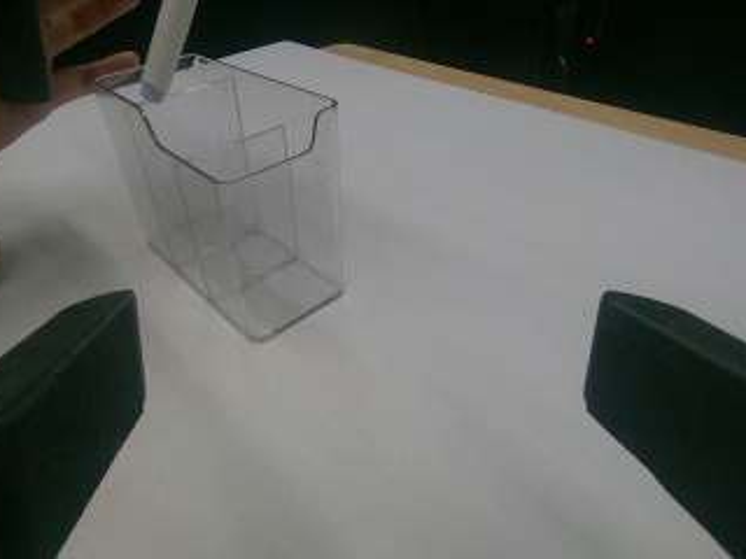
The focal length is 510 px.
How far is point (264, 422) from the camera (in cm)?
20.9
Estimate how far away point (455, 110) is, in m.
0.46
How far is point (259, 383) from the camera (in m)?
0.23
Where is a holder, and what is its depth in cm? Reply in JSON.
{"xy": [222, 199], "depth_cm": 19.1}
